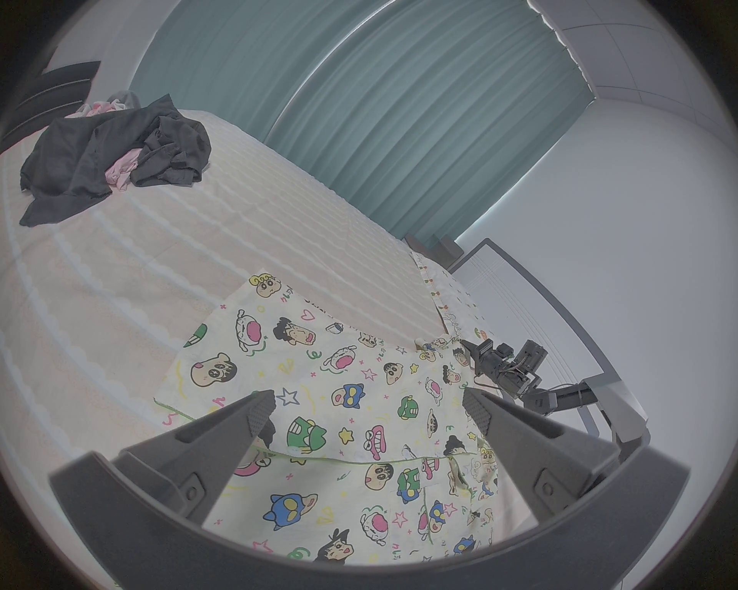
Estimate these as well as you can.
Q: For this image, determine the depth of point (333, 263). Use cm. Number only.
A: 50.2
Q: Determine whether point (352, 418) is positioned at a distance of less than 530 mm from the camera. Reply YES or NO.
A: YES
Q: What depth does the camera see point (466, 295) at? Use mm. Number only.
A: 1063
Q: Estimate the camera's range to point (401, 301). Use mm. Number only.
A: 632
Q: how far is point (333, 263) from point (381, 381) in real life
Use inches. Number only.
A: 12.2
